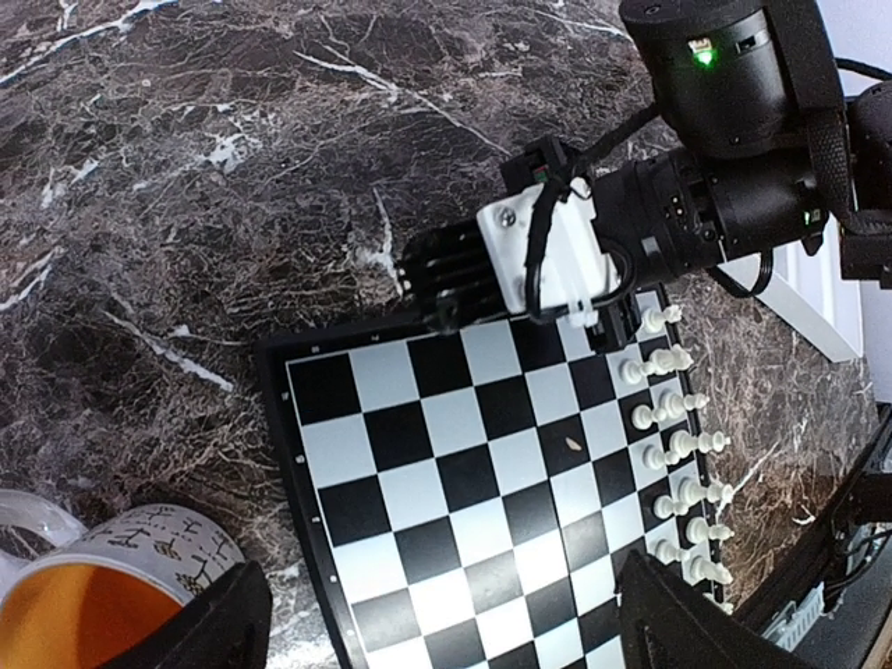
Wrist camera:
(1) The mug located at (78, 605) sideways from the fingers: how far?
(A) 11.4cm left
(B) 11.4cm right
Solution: (A) 11.4cm left
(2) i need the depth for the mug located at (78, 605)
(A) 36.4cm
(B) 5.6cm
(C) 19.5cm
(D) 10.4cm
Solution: (D) 10.4cm
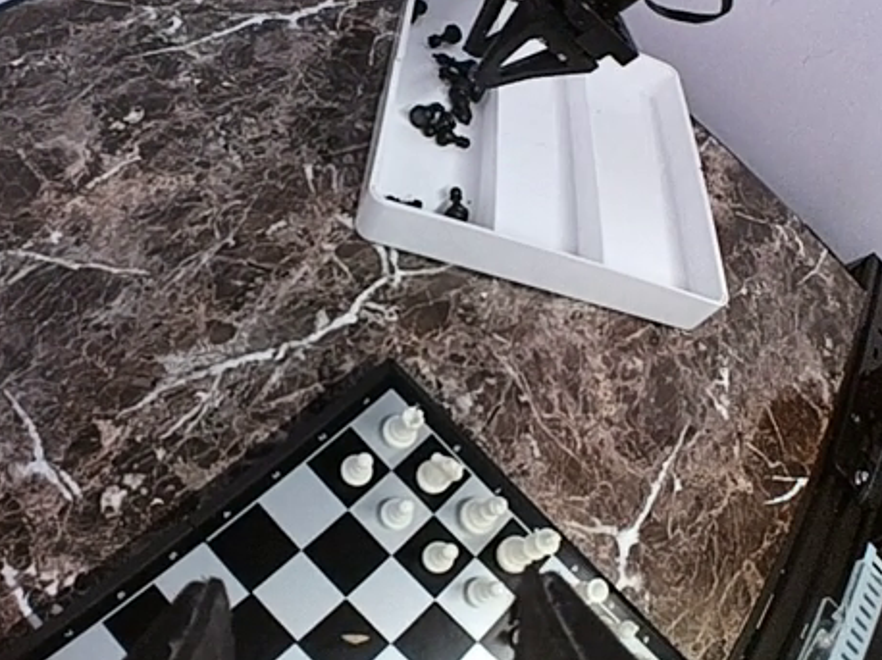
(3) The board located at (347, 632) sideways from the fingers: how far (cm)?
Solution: 0.9cm left
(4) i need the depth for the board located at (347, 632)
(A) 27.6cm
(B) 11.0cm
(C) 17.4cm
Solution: (A) 27.6cm
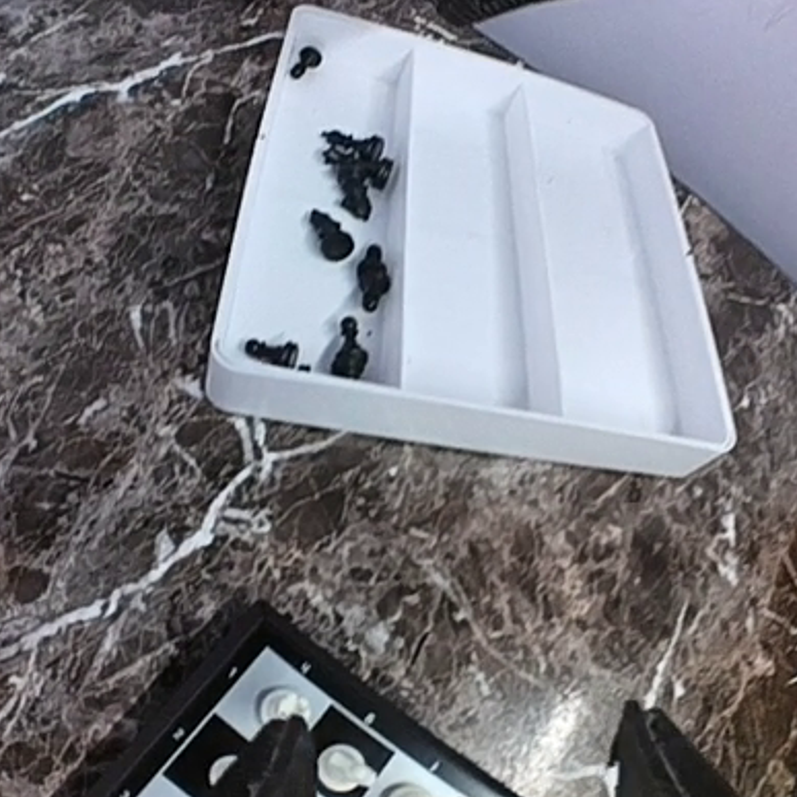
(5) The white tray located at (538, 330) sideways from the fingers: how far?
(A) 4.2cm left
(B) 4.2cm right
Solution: (B) 4.2cm right
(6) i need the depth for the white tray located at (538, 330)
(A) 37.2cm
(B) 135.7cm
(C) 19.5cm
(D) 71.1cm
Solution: (A) 37.2cm
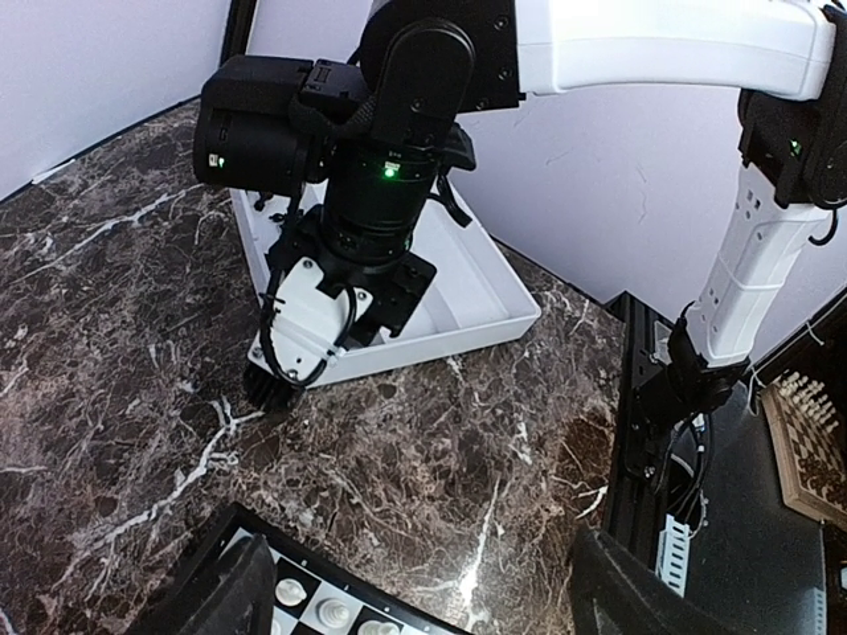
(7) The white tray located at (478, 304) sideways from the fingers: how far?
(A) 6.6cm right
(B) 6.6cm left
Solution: (A) 6.6cm right
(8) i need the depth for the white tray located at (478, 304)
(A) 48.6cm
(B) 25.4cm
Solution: (A) 48.6cm
